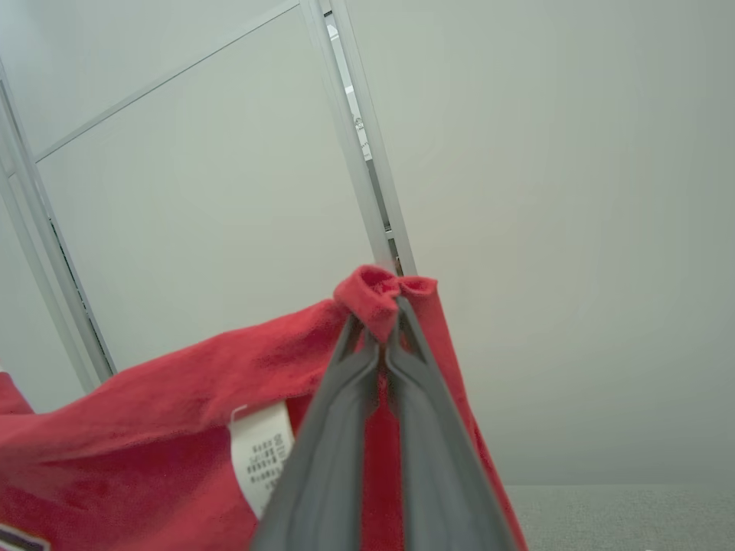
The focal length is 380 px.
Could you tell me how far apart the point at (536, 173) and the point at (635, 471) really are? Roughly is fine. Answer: ~475 mm
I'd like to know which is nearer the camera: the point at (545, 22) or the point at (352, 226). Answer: the point at (545, 22)
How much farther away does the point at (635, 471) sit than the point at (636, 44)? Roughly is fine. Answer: ~124 mm
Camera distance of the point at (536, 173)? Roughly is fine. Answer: ~511 mm
